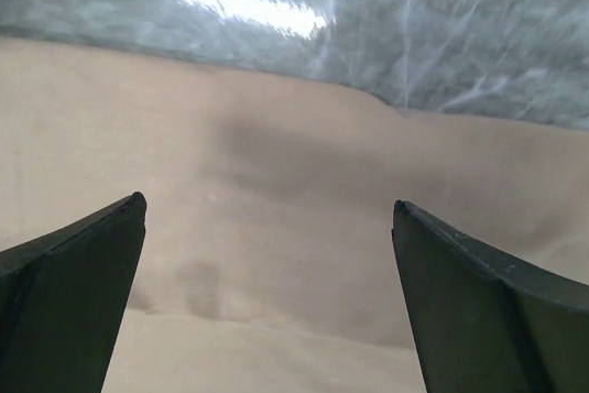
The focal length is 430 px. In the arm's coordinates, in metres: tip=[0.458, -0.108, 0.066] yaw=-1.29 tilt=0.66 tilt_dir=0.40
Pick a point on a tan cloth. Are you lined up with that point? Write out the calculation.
Tan cloth: pixel (268, 310)
Spot straight below the gripper: (285, 168)
Error right in the picture ≈ -0.008 m
Error up in the picture ≈ -0.079 m
Picture right, in the arm's axes = (cos(yaw), sin(yaw)) = (cos(-1.29), sin(-1.29)) = (0.277, -0.961)
Picture up, in the arm's axes = (-sin(yaw), cos(yaw)) = (0.961, 0.277)
Move = error right · picture right + error up · picture up = -0.008 · (0.277, -0.961) + (-0.079) · (0.961, 0.277) = (-0.078, -0.014) m
Goal = tip + move = (0.458, -0.108) + (-0.078, -0.014) = (0.380, -0.122) m
Distance to move = √((-0.078)² + (-0.014)²) = 0.079 m
Lined up (within 0.02 m)? 0.079 ≥ 0.02, so no
